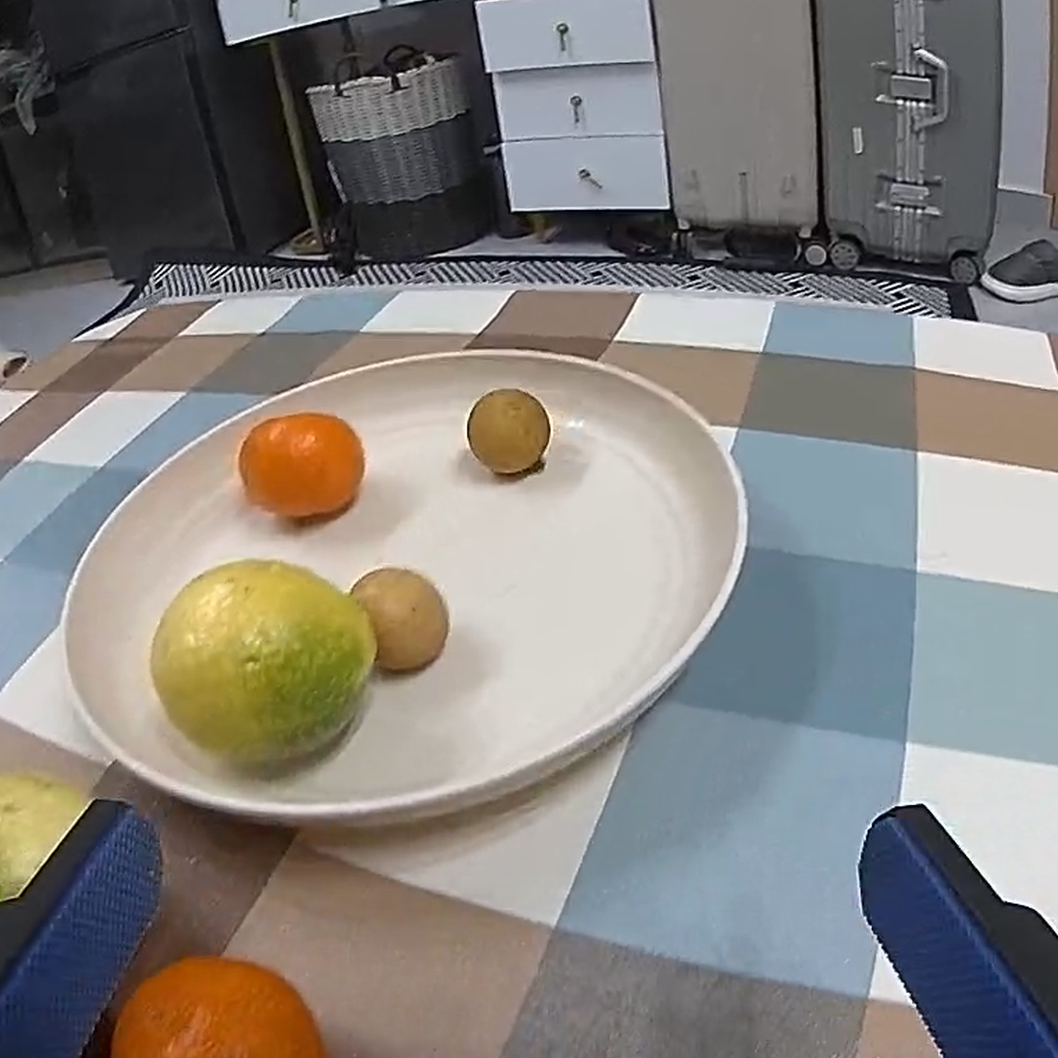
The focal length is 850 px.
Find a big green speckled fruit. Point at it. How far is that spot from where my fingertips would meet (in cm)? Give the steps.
Where the fingertips would meet: pixel (517, 812), depth ~ 12.9 cm
Big green speckled fruit: pixel (259, 656), depth ~ 18.2 cm
Forward = object depth - fingertip depth = 18.2 - 12.9 = 5.3 cm
Right of the fingertips ~ -5.6 cm
Down from the fingertips ~ -1.9 cm
Distance = sqrt(forward**2 + right**2 + down**2) = sqrt(5.3**2 + (-5.6)**2 + (-1.9)**2) = 7.9 cm
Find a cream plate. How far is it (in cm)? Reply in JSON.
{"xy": [583, 580], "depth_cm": 24.7}
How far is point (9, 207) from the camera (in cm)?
235.7
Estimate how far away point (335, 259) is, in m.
2.011
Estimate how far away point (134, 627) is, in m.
0.248
